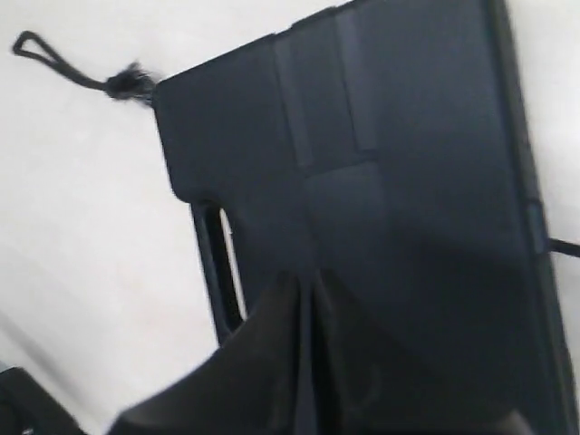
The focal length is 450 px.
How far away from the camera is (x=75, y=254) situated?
0.46 m

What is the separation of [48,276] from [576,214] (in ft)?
1.57

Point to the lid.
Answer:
(408, 181)

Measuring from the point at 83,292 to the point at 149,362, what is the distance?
103 millimetres

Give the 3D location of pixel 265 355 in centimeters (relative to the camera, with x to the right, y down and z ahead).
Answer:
(-0.4, 2.6, 7.4)

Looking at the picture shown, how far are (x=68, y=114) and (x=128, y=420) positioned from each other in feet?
1.52

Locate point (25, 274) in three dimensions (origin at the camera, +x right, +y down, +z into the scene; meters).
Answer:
(-0.290, 0.084, 0.497)

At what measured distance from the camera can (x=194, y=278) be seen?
386 mm

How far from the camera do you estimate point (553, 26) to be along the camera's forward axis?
255 millimetres

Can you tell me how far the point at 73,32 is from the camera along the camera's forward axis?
1.468ft

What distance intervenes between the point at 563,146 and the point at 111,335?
40.7 cm

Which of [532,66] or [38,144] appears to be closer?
[532,66]

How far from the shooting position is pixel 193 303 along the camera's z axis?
0.39 m

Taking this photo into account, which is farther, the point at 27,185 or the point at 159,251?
the point at 27,185

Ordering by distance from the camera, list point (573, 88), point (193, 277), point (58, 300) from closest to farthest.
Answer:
point (573, 88) < point (193, 277) < point (58, 300)

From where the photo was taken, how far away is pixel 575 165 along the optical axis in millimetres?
252

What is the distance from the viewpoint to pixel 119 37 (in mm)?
419

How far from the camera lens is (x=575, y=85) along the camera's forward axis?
0.25m
